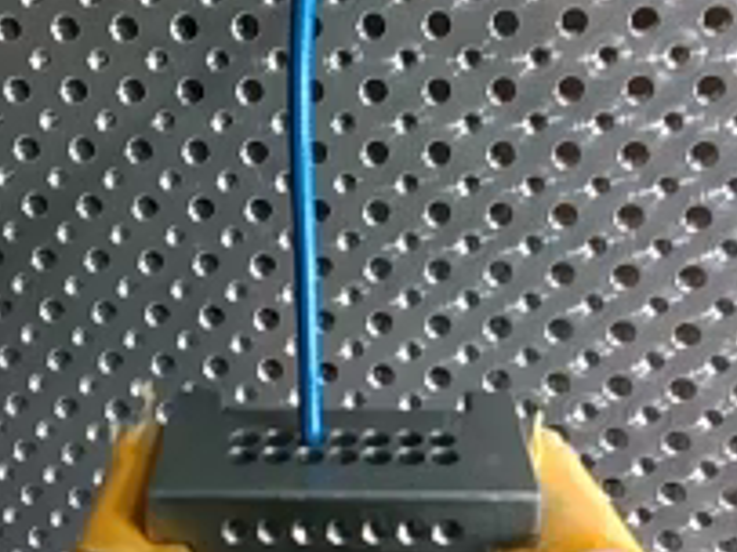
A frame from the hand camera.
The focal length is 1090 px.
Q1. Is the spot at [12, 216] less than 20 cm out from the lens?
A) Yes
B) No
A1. B) No

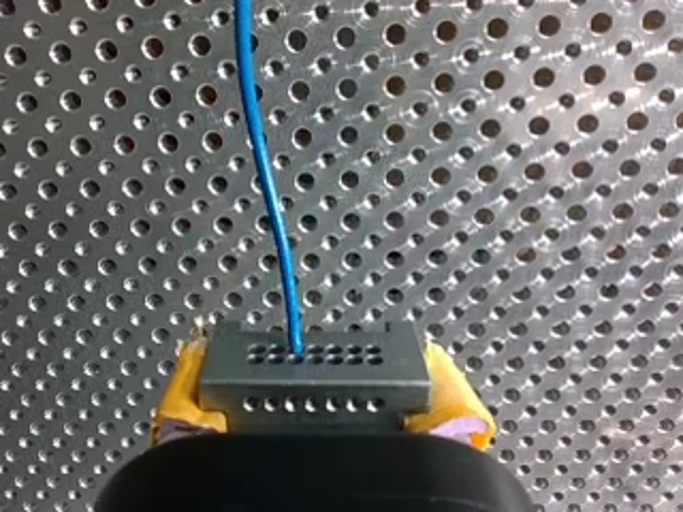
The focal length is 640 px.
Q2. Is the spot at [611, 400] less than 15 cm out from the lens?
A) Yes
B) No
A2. B) No

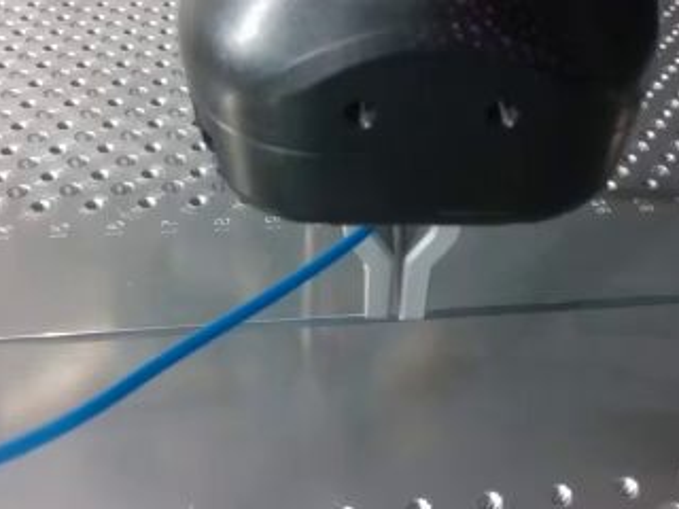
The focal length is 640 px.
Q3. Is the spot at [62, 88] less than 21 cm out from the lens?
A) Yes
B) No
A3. B) No

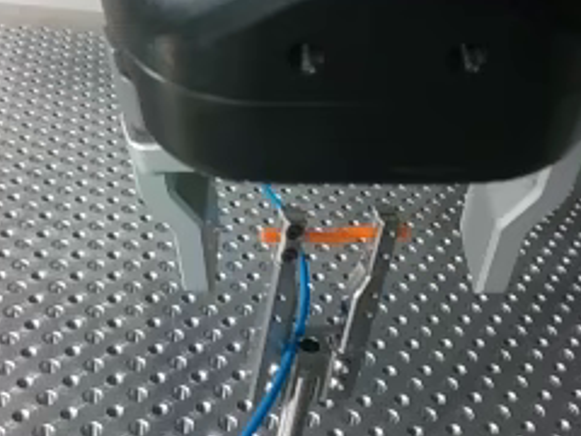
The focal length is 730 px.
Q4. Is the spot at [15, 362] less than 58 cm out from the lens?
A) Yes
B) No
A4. A) Yes

